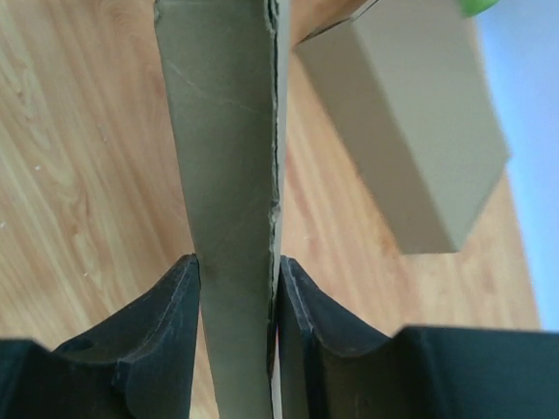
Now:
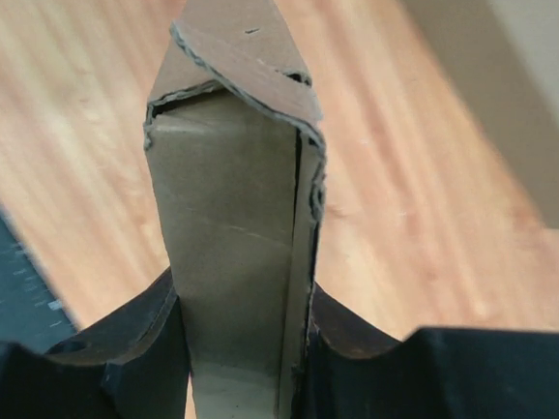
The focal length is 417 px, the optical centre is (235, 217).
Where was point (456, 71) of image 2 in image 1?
[340, 120]
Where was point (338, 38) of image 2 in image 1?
hidden
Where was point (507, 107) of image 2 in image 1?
[378, 151]
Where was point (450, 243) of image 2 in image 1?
[341, 264]
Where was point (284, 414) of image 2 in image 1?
moved
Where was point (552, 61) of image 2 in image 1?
[409, 117]
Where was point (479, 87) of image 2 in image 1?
[358, 134]
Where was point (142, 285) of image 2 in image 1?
[69, 304]
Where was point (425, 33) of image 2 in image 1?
[318, 87]
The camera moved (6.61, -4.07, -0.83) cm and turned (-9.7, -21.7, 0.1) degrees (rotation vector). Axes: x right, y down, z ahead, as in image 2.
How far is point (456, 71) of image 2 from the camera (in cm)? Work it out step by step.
Match in image 1: (340, 120)
Lens distortion: small
Without the rotation = (340, 120) rotated by (9.7, 21.7, -0.1) degrees = (551, 11)
Parallax in x = 551 - 456 = 95 px
Pixels from centre = 551 - 235 = 316 px
Depth = (focal length · move right - pixels from centre · move ahead) / parallax = (417 · 6.61 - 316 · (-0.83)) / 95 = (2756.37 - (-262.28)) / 95 = 3018.65 / 95 = 31.8 cm
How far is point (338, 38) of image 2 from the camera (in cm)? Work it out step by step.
Match in image 1: hidden, so can't triangulate
Depth ≈ 30.6 cm
